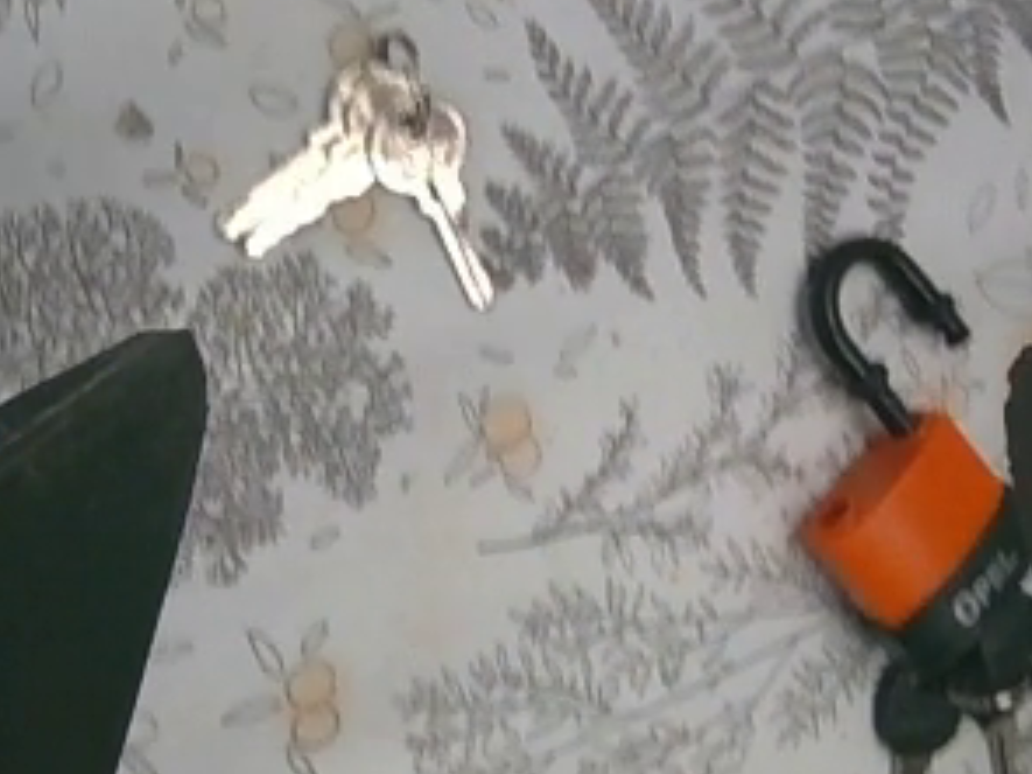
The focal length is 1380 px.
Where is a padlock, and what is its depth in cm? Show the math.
Pixel: (914, 530)
Edge pixels: (833, 247), (947, 673)
Size in the image = √((947 - 833)² + (673 - 247)²) = 441 px
True size ≈ 9.7 cm
Depth = focal length × true size / size in the image = 1380 × 9.7 / 441 = 30.4 cm
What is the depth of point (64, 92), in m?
0.23
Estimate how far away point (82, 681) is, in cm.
11.9
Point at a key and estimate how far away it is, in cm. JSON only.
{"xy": [914, 719], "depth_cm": 31.9}
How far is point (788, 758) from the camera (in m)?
0.31
